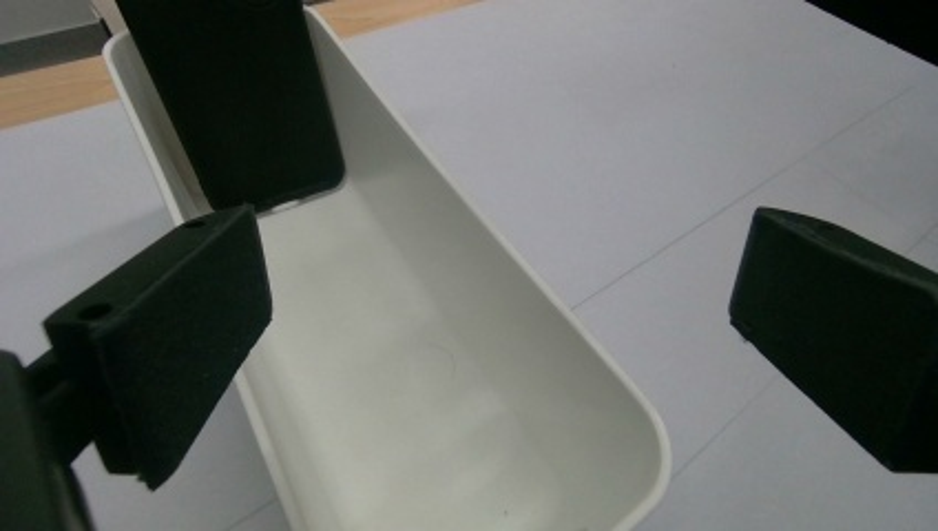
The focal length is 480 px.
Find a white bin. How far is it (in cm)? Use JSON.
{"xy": [450, 417], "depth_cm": 22.4}
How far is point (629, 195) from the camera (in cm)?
32.4
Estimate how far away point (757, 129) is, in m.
0.38
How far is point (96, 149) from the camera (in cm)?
30.3
